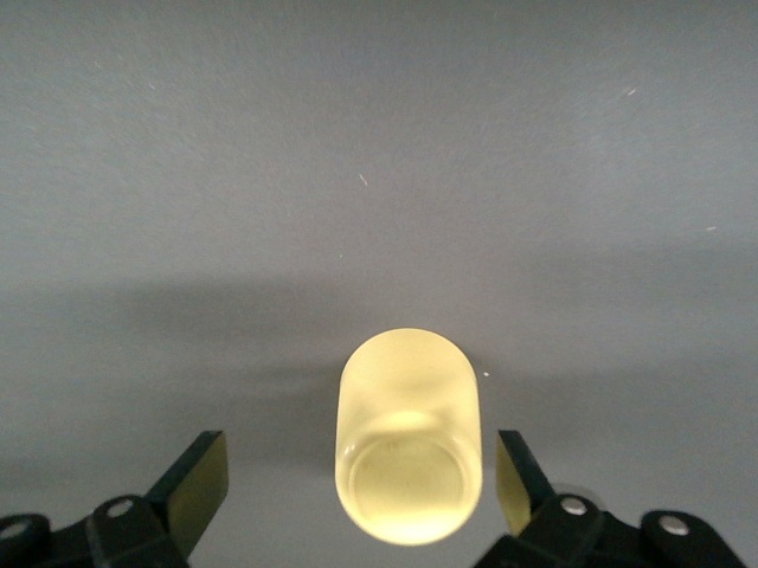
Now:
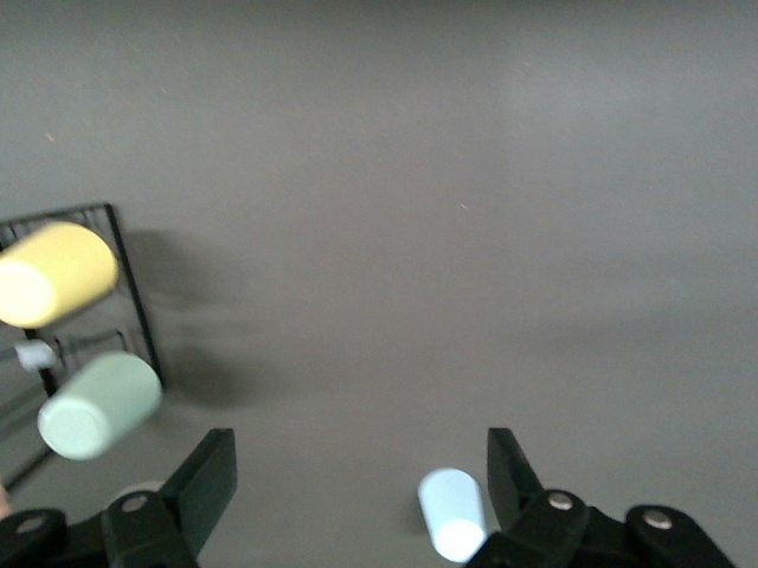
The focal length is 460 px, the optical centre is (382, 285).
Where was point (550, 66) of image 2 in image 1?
[682, 99]
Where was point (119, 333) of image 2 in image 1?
out of view
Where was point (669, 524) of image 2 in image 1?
on the gripper
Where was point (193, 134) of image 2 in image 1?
out of view
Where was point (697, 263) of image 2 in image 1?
out of view
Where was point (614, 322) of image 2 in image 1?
out of view
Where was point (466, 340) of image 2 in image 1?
out of view
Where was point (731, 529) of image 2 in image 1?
out of view
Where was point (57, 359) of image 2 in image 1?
out of view
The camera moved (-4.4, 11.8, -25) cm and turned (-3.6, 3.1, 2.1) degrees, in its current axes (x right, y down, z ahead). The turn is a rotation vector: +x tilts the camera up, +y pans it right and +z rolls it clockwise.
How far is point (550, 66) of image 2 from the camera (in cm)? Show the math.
Same point in image 1: (682, 99)
Lens distortion: small
Without the rotation = (682, 99) rotated by (3.6, -3.1, -2.1) degrees = (648, 61)
Disparity in x = 648 − 550 = 98 px
Pixels from centre = 648 − 382 = 266 px
Depth = (focal length × move right − pixels from centre × move ahead) / disparity = (460 × (-4.4) − 266 × (-25)) / 98 = (-2024 − (-6650)) / 98 = 4626 / 98 = 47.2 cm
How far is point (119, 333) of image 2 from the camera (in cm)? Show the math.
Same point in image 1: out of view, so can't triangulate
Depth by eye ≈ 53.1 cm
